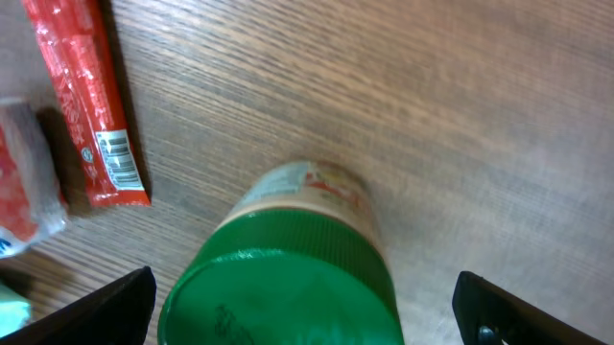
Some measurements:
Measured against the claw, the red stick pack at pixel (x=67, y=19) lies left.
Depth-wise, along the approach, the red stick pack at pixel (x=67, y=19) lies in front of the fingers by 75 mm.
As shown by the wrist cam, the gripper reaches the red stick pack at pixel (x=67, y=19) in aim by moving up.
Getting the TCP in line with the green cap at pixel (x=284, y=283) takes 4 mm left and 18 mm up.
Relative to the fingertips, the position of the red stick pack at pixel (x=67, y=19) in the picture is higher.
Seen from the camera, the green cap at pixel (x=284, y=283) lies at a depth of 72 mm.
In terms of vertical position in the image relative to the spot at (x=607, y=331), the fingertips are further up.
